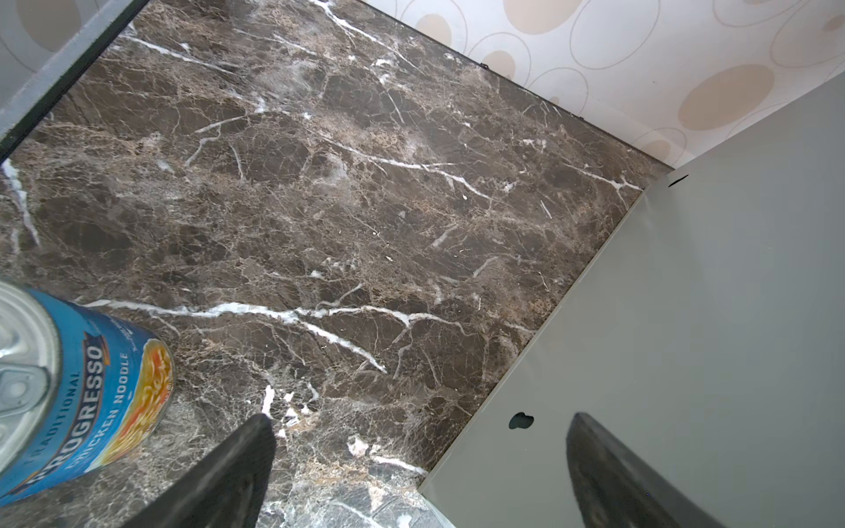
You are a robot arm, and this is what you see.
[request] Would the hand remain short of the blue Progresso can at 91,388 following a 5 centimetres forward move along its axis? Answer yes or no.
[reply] no
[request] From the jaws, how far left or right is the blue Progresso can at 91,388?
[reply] left: 13.9 centimetres
